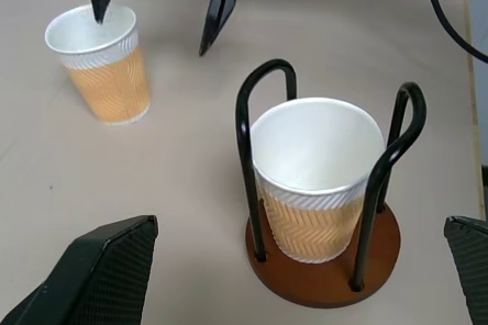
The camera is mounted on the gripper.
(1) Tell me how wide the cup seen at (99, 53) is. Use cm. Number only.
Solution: 5.9
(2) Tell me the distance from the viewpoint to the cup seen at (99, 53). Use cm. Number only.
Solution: 32.6
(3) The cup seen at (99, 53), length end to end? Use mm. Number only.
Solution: 98
